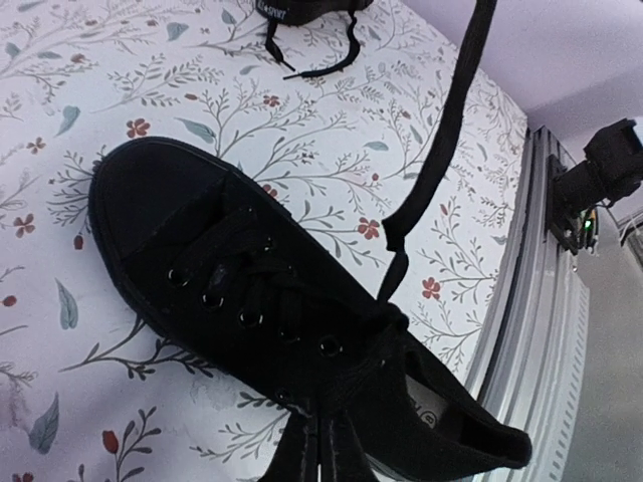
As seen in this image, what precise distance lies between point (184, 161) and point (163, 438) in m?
0.13

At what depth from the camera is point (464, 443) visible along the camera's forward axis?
0.485 feet

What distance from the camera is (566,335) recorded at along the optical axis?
11.31 inches

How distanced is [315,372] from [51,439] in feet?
0.42

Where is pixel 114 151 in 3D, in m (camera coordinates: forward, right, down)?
(0.134, -0.093, -0.039)

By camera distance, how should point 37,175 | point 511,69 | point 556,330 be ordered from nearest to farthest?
point 37,175 < point 556,330 < point 511,69

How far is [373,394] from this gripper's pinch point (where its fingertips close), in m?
0.04

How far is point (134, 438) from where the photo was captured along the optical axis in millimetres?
123

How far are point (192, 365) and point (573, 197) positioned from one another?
481 millimetres

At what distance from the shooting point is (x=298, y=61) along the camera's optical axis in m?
0.29

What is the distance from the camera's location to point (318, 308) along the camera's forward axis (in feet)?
0.43

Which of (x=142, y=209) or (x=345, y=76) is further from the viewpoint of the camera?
(x=345, y=76)

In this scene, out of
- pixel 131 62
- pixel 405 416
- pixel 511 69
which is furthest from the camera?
pixel 511 69

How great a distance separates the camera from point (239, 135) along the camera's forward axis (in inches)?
8.73

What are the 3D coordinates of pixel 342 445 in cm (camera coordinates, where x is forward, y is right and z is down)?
(6.6, 0.5, 4.7)

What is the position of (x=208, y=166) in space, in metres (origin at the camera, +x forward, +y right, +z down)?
(0.152, -0.051, -0.033)

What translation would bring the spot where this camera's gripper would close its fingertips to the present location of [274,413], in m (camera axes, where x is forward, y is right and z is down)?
(0.062, -0.022, 0.037)

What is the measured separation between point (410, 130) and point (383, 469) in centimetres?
28.1

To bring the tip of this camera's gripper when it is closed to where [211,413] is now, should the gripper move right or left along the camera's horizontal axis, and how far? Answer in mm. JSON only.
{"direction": "left", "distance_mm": 51}

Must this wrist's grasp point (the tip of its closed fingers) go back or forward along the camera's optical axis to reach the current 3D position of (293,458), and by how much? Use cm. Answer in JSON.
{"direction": "back", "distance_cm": 3.2}

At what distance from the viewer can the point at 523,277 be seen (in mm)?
293

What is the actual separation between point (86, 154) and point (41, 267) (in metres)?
0.07

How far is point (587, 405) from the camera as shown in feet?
0.86

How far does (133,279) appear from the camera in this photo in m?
0.12

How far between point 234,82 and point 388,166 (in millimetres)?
140

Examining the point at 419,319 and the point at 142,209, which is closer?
the point at 142,209

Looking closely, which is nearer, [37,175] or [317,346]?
[317,346]
